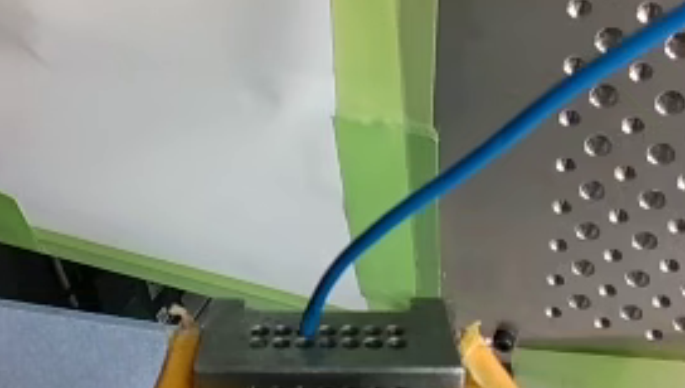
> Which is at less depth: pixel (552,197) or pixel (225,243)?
Pixel (552,197)
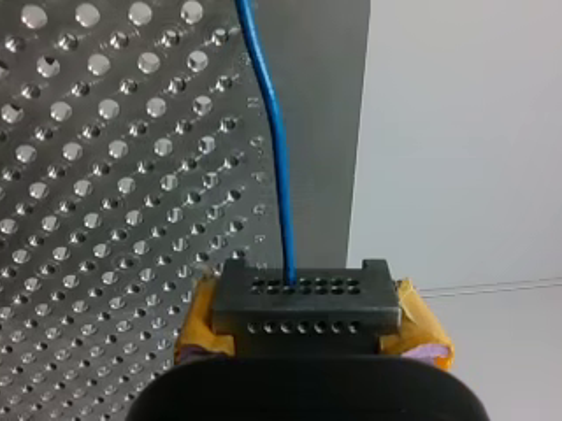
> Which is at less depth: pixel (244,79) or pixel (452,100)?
Pixel (244,79)
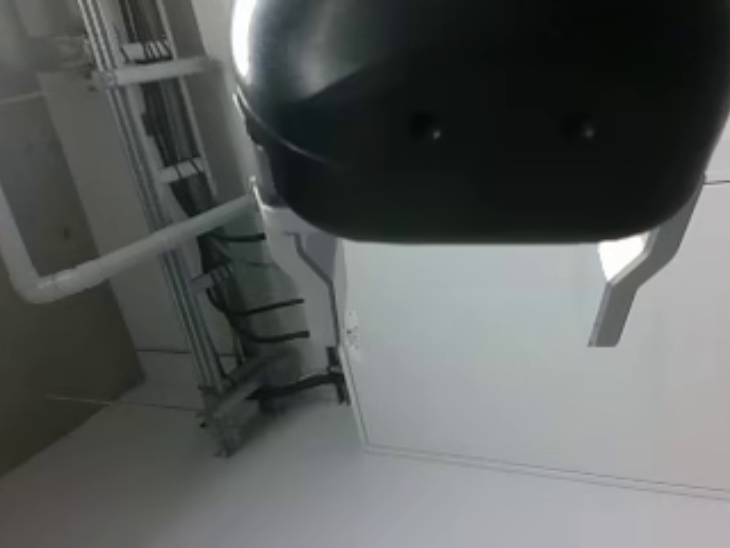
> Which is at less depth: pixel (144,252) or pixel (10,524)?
Pixel (144,252)
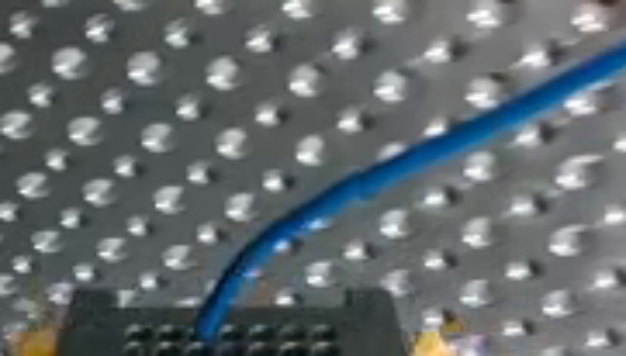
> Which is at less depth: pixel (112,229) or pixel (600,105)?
Pixel (600,105)
